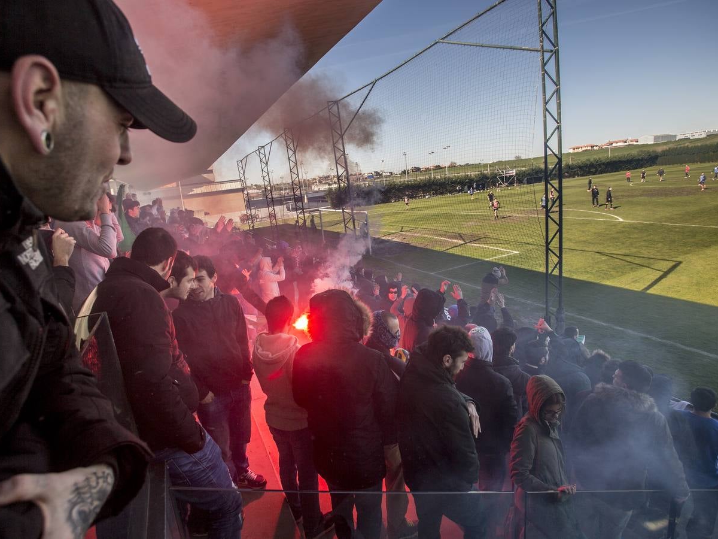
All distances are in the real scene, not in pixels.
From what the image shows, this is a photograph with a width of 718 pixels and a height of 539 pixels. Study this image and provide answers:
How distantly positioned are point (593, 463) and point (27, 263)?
348cm

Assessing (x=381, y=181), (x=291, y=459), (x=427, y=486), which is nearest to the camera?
(x=427, y=486)

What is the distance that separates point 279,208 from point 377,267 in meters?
19.9

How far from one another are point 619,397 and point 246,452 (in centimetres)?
287

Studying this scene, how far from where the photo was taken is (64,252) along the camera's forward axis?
2206mm

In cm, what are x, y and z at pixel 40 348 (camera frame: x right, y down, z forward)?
(-50, 12, 65)

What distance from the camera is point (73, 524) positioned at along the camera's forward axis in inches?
24.3

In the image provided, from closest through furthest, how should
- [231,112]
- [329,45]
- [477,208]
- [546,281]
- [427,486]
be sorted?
[427,486]
[329,45]
[231,112]
[546,281]
[477,208]

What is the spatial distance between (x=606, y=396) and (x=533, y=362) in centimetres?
144

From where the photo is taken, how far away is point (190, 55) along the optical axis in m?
3.69

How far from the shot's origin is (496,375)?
116 inches

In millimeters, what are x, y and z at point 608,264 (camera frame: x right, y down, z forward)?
(8508, -174, 15014)

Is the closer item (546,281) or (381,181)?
(546,281)

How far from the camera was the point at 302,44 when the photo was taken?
14.6 ft

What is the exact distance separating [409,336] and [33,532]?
12.5ft

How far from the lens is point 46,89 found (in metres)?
0.60

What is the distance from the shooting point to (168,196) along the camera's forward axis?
32.6 metres

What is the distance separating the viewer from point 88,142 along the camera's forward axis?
68 centimetres

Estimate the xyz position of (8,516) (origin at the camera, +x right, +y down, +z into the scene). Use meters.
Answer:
(-0.44, 0.31, 0.52)

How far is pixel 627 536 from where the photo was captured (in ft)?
7.42

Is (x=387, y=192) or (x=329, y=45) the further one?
(x=387, y=192)

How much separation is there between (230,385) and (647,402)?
9.05 ft

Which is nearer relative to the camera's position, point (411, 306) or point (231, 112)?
point (411, 306)
